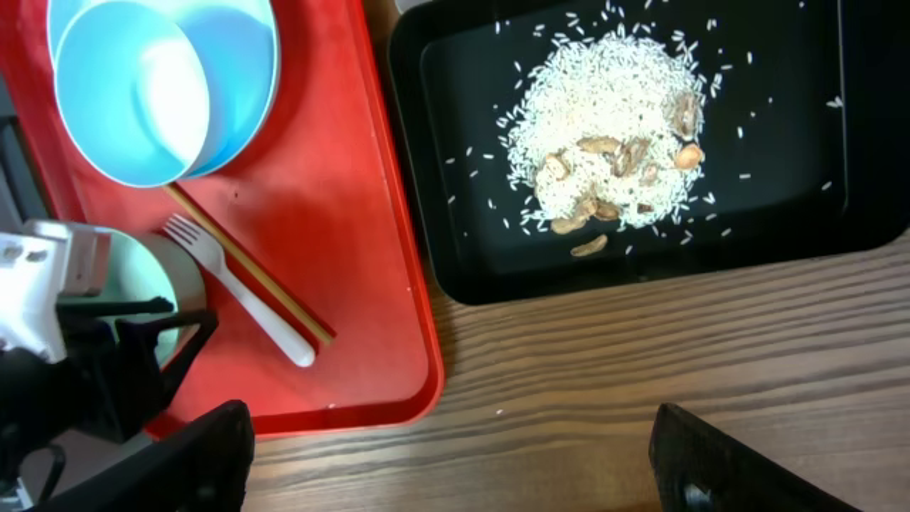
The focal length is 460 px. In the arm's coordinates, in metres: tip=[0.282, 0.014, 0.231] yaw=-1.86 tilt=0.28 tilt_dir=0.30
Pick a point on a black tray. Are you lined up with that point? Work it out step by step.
Black tray: at (814, 144)
Where the gripper would land: (506, 238)
Gap right in the picture ≈ 0.186 m
Gap up in the picture ≈ 0.066 m
Picture right, in the arm's axes = (cos(yaw), sin(yaw)) = (cos(-1.86), sin(-1.86)) = (-0.285, -0.958)
Picture up, in the arm's axes = (-sin(yaw), cos(yaw)) = (0.958, -0.285)
Move = gap right * picture right + gap up * picture up = 0.186 * (-0.285, -0.958) + 0.066 * (0.958, -0.285) = (0.010, -0.197) m
Goal = tip + move = (0.282, 0.014) + (0.010, -0.197) = (0.292, -0.183) m
Distance to move = sqrt(0.010^2 + (-0.197)^2) = 0.197 m
Lined up (within 0.02 m)? 0.197 >= 0.02, so no
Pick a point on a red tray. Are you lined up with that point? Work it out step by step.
Red tray: at (304, 199)
Where the gripper would land: (506, 238)
Gap right in the picture ≈ -0.153 m
Gap up in the picture ≈ 0.026 m
Picture right, in the arm's axes = (cos(yaw), sin(yaw)) = (cos(-1.86), sin(-1.86)) = (-0.285, -0.958)
Picture up, in the arm's axes = (-sin(yaw), cos(yaw)) = (0.958, -0.285)
Move = gap right * picture right + gap up * picture up = -0.153 * (-0.285, -0.958) + 0.026 * (0.958, -0.285) = (0.069, 0.139) m
Goal = tip + move = (0.282, 0.014) + (0.069, 0.139) = (0.351, 0.153) m
Distance to move = sqrt(0.069^2 + 0.139^2) = 0.155 m
Lined up (within 0.02 m)? 0.155 >= 0.02, so no
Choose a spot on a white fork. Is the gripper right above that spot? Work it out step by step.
White fork: at (194, 239)
Where the gripper would land: (506, 238)
Gap right in the picture ≈ -0.249 m
Gap up in the picture ≈ -0.007 m
Picture right, in the arm's axes = (cos(yaw), sin(yaw)) = (cos(-1.86), sin(-1.86)) = (-0.285, -0.958)
Picture up, in the arm's axes = (-sin(yaw), cos(yaw)) = (0.958, -0.285)
Move = gap right * picture right + gap up * picture up = -0.249 * (-0.285, -0.958) + (-0.007) * (0.958, -0.285) = (0.064, 0.241) m
Goal = tip + move = (0.282, 0.014) + (0.064, 0.241) = (0.346, 0.255) m
Distance to move = sqrt(0.064^2 + 0.241^2) = 0.249 m
Lined up (within 0.02 m)? 0.249 >= 0.02, so no
